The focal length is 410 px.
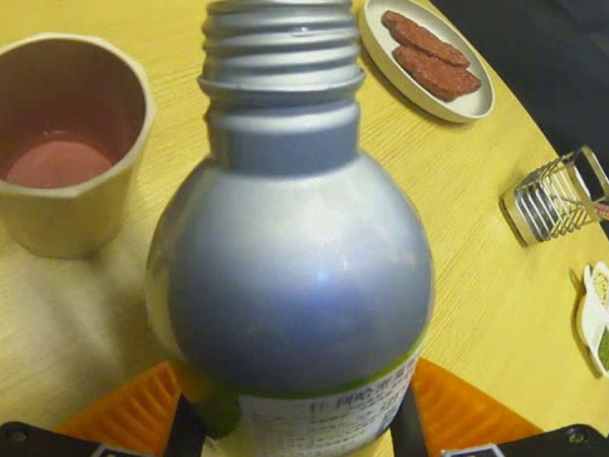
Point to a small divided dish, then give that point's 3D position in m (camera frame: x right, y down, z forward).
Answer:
[603,318], at (0.384, 0.143, 0.418)

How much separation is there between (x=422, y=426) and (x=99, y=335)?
0.618 ft

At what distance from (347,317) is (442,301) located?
0.30m

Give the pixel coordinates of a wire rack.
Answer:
(559, 196)

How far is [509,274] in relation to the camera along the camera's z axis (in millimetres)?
390

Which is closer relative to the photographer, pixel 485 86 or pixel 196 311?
pixel 196 311

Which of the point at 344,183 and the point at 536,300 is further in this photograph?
the point at 536,300

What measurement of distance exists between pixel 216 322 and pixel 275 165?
34 millimetres

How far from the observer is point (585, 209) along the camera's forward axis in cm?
34.2

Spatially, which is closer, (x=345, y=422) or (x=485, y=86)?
(x=345, y=422)

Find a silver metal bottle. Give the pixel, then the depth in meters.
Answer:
(289, 254), 0.071 meters

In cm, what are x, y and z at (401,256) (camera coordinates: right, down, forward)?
(1.9, 0.7, 7.9)

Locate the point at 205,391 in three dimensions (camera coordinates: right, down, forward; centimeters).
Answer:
(-2.2, 4.3, 8.5)

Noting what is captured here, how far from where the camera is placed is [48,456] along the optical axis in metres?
0.07

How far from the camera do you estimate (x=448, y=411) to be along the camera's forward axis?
0.10m

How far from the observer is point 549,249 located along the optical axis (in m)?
0.43

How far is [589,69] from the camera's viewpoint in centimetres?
53.8

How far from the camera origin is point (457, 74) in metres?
0.46

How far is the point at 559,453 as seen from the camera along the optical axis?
69 mm

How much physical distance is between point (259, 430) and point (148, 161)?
229 mm

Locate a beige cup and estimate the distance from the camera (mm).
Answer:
(54,148), 218 mm
